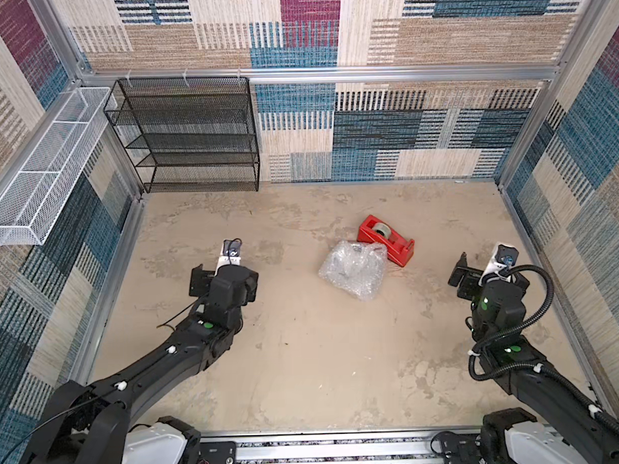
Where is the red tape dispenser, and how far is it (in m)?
(400, 249), 1.007 m
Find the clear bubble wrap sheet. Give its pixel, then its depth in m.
(355, 269), 0.976 m
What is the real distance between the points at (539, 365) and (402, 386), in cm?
33.3
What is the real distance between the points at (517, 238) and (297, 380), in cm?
74.0
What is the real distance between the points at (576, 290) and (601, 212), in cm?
21.0
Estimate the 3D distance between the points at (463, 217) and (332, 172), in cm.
42.4
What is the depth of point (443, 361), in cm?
87.4
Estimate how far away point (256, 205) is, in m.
1.18
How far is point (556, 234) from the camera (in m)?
1.02
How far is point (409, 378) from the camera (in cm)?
84.7
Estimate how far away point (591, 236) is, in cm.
89.4
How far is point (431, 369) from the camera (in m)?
0.86
